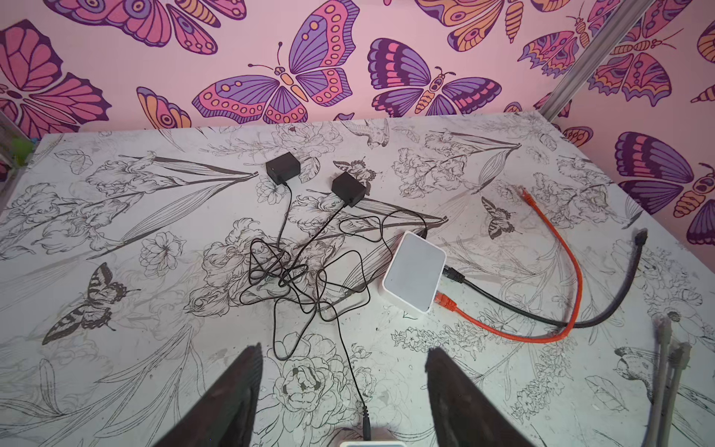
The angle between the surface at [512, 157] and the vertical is 90°.
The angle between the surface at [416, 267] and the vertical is 89°.
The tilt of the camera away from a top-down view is 36°.
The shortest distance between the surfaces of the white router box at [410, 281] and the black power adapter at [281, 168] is 20.2 cm.
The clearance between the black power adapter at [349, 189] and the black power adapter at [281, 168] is 6.2 cm.
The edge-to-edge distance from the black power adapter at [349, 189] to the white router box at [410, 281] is 9.0 cm.
